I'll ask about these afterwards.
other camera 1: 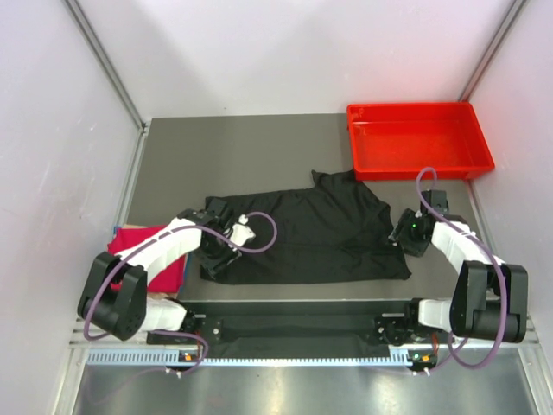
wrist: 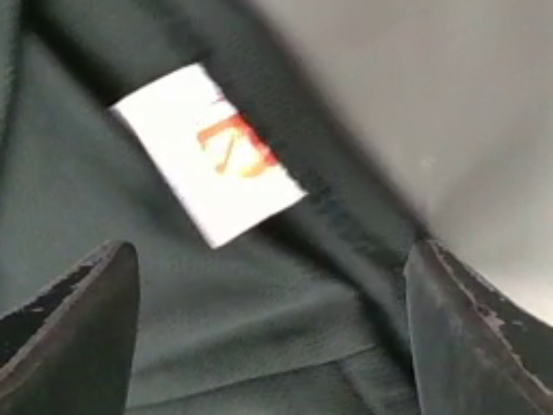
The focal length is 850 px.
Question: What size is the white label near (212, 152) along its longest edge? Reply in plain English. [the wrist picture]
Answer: Tip to tip, the white label near (212, 152) measures about 31 millimeters.

